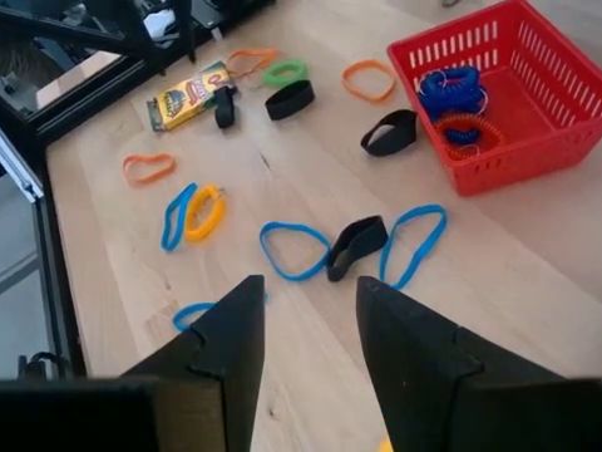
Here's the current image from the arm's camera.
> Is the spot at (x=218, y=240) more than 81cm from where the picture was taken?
No
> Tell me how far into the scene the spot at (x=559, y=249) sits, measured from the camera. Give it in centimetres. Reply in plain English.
The depth of the spot at (x=559, y=249) is 27.6cm.
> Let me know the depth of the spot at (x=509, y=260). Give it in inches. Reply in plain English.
Looking through the camera, the spot at (x=509, y=260) is about 11.1in away.
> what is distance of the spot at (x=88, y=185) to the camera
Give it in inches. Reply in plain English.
From the lens, the spot at (x=88, y=185) is about 18.8in away.
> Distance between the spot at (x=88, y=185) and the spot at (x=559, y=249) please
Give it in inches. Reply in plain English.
Taking depth into account, the spot at (x=88, y=185) and the spot at (x=559, y=249) are 18.8in apart.
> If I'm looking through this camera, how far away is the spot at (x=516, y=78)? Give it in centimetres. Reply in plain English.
The camera sees the spot at (x=516, y=78) at a depth of 36.5cm.
